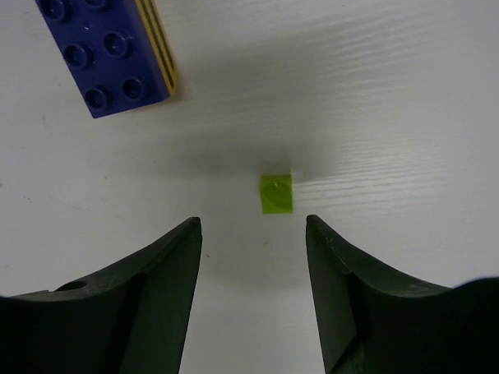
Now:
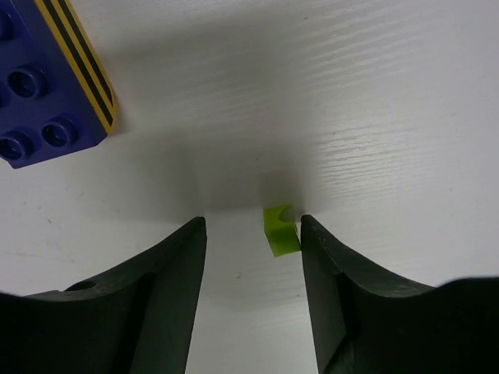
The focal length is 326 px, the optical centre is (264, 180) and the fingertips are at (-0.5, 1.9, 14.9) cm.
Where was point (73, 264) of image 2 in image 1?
[120, 220]
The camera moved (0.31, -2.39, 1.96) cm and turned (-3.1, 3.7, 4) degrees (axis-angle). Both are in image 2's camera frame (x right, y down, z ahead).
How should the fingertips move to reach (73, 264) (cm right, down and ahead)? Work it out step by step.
In image 1: (120, 220)
Lens distortion: small
Without the rotation = (120, 220) rotated by (3.1, -3.7, -4) degrees = (98, 214)
Disparity in y = 214 − 264 = -50 px
Pixels from centre = 214 − 180 = 34 px
Depth = (focal length × move down − pixels from centre × move ahead) / disparity = (326 × (-2.39) − 34 × 1.96) / (-50) = (-779.14 − 66.64) / (-50) = -845.78 / (-50) = 16.9 cm
Right of the camera = (x − centre x) × depth / focal length = (73 − 264) × 16.9 / 326 = -9.9 cm
Down from the camera = (y − centre y) × depth / focal length = (264 − 180) × 16.9 / 326 = 4.4 cm
Offset = (right, down, depth) − fingertips = (-9.9, 4.4, 16.9) − (-0.5, 1.9, 14.9) = (-9.4, 2.5, 2.0) cm
Is that point where the fingertips would close? no
